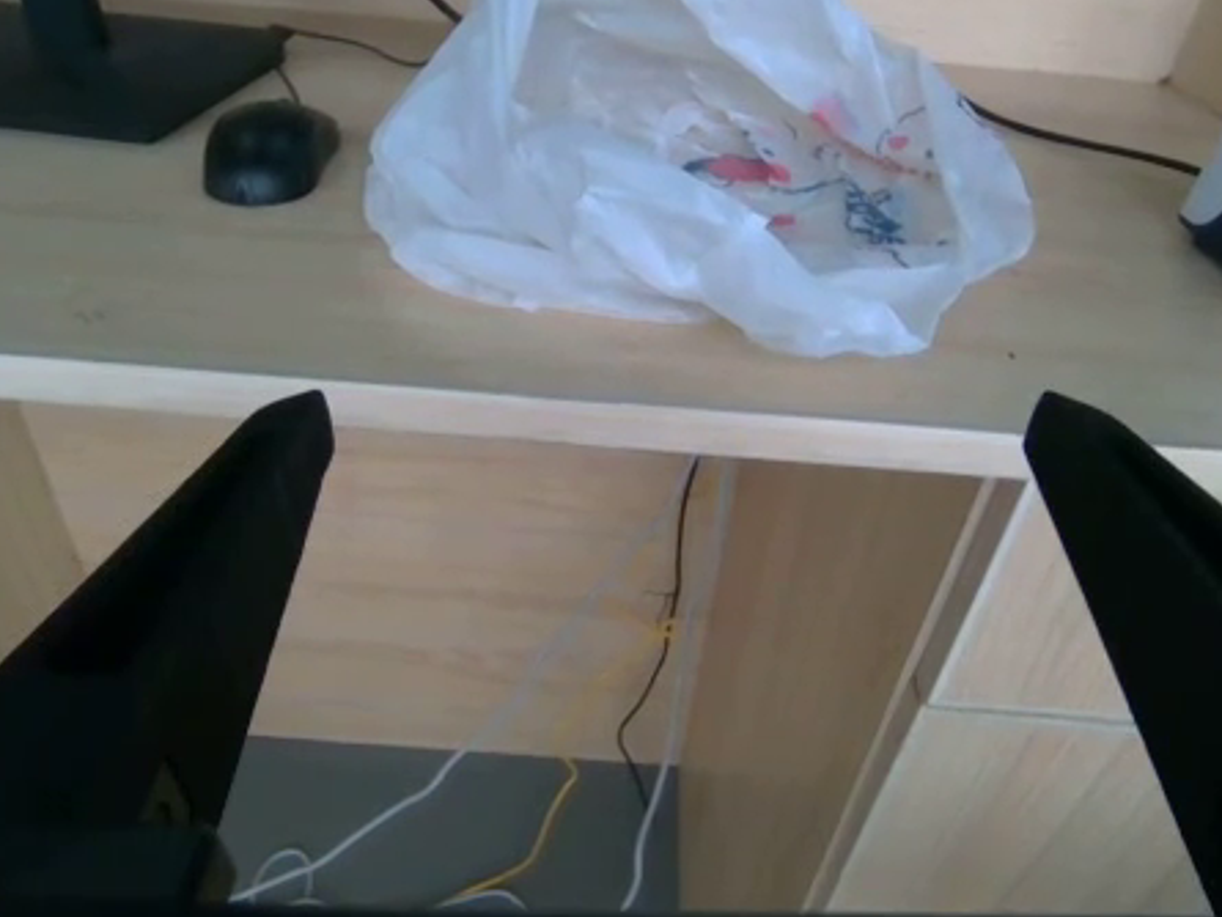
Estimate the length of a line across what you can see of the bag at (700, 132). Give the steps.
Real size ≈ 28.7 cm
Opposite edges: (413, 85), (1025, 185)
Size in the image = √((1025 − 413)² + (185 − 85)²) = 620 px
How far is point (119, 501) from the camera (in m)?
0.951
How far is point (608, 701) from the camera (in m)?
1.096
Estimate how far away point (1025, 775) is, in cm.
41.8
